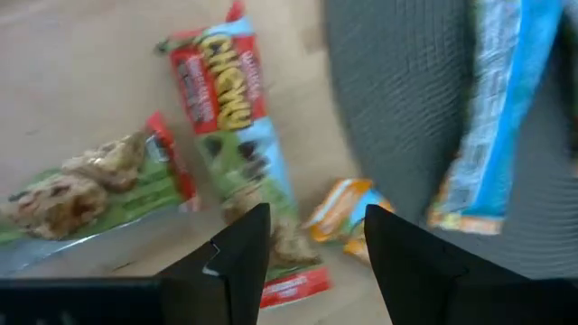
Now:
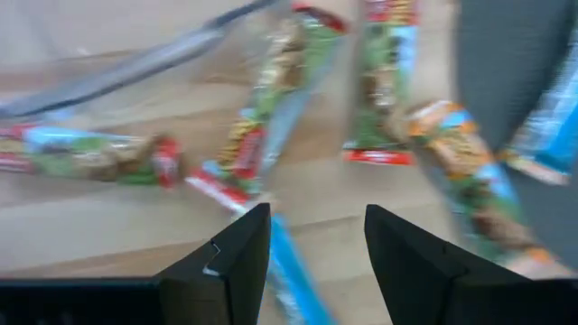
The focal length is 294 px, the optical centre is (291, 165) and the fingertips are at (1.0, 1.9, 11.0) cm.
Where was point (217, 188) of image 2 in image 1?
out of view
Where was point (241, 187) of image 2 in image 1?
out of view
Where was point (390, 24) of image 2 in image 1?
[231, 129]
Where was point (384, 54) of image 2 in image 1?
[237, 173]
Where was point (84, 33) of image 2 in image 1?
out of view
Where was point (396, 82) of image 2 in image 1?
[273, 196]
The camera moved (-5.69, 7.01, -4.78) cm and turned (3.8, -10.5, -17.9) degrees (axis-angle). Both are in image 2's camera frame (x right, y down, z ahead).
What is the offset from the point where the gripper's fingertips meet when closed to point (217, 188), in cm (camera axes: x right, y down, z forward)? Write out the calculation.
Match in image 1: out of view, so can't triangulate
Depth ~ 17.5 cm
Right of the camera = (x - centre x) * depth / focal length = (217 - 291) * 17.5 / 294 = -4.4 cm
Down from the camera = (y - centre y) * depth / focal length = (188 - 165) * 17.5 / 294 = 1.4 cm
Offset = (right, down, depth) - fingertips = (-4.4, 1.4, 17.5) - (1.0, 1.9, 11.0) = (-5.4, -0.5, 6.5) cm
Between the fingers? no
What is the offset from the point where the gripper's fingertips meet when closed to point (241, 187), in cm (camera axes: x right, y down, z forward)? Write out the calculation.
Match in image 1: out of view, so can't triangulate
Depth ~ 17.5 cm
Right of the camera = (x - centre x) * depth / focal length = (241 - 291) * 17.5 / 294 = -3.0 cm
Down from the camera = (y - centre y) * depth / focal length = (187 - 165) * 17.5 / 294 = 1.3 cm
Offset = (right, down, depth) - fingertips = (-3.0, 1.3, 17.5) - (1.0, 1.9, 11.0) = (-4.0, -0.6, 6.5) cm
Between the fingers? no
